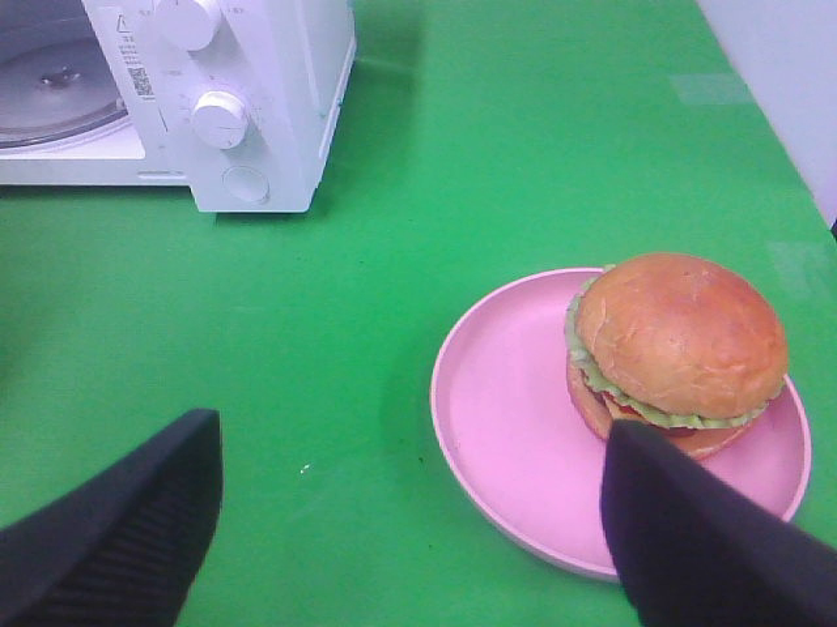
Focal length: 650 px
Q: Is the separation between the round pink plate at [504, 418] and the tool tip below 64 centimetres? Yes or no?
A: yes
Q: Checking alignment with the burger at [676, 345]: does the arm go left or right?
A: right
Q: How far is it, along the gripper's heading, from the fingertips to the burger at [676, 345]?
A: 18.9 centimetres
